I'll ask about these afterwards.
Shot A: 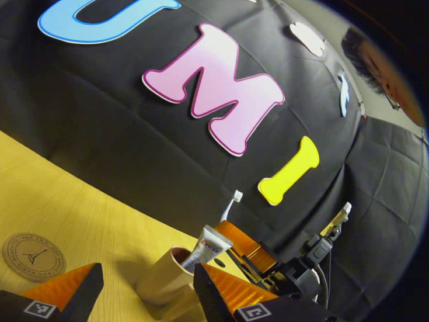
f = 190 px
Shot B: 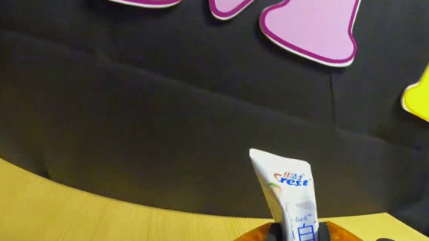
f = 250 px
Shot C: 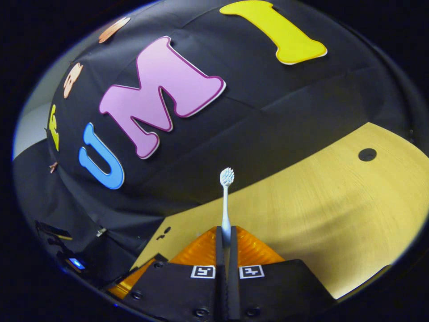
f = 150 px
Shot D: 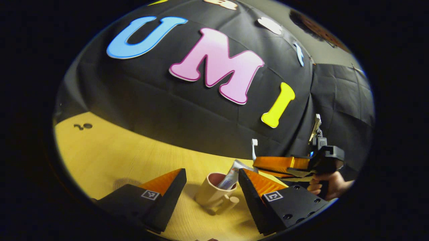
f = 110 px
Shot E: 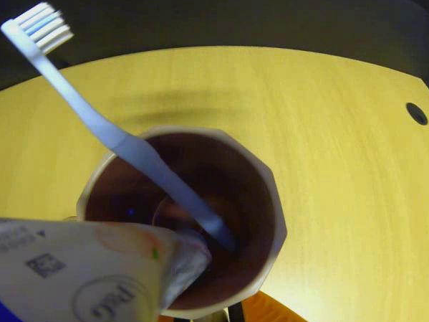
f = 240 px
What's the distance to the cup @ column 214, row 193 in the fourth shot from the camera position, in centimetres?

It's about 17.1 cm away.

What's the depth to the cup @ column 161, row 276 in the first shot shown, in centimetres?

It's 19.2 cm away.

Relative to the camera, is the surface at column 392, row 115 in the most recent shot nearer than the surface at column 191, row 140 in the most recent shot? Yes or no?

No.

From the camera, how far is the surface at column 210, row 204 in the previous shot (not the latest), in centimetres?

Around 18.2 cm.

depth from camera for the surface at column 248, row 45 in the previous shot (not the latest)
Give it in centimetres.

36.6 cm, roughly.

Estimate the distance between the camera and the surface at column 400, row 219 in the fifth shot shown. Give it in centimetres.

19.4 cm.

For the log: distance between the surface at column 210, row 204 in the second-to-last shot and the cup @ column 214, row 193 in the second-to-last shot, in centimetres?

Looks like 5.6 cm.

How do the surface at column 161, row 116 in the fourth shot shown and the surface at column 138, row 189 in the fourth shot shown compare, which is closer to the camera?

Should be the surface at column 138, row 189 in the fourth shot shown.

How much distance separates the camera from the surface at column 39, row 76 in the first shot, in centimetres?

25.3 cm, roughly.

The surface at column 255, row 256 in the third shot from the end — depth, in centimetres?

The depth is 7.7 cm.

